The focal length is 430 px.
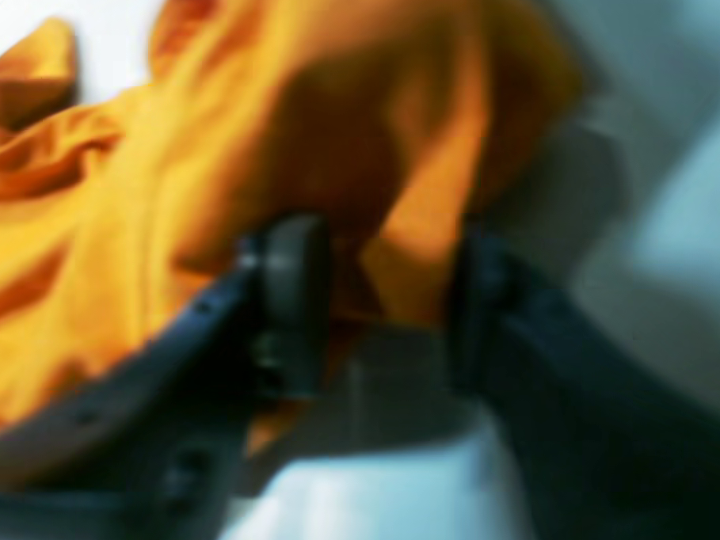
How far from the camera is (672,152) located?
0.386 feet

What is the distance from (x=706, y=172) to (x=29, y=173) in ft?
0.897

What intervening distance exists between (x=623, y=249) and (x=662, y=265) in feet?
0.033

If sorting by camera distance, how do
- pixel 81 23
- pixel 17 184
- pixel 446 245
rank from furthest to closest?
1. pixel 81 23
2. pixel 17 184
3. pixel 446 245

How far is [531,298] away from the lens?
79 mm

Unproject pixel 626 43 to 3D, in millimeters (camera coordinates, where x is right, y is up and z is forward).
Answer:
(85, 72, 133)

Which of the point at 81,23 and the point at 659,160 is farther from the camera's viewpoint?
the point at 81,23

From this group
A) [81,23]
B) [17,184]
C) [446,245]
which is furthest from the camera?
[81,23]

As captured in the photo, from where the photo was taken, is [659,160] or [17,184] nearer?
[659,160]

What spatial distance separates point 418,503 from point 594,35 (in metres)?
0.156

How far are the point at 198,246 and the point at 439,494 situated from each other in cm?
9.1

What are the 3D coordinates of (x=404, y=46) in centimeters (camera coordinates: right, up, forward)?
(1.0, 5.1, 9.8)

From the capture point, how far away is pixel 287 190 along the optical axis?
4.27 inches

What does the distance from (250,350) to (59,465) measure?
0.043 m

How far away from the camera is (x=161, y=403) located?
0.210 feet

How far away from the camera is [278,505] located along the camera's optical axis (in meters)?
0.136

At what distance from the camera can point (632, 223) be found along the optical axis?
11.7 centimetres

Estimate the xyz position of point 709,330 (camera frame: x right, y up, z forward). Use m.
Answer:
(0.086, -0.015, 0.101)

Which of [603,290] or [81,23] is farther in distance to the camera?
[81,23]

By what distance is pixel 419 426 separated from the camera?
0.125m

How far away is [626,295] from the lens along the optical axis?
11.2 centimetres

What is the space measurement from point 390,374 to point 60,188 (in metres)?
0.191

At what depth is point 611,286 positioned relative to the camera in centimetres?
11.4
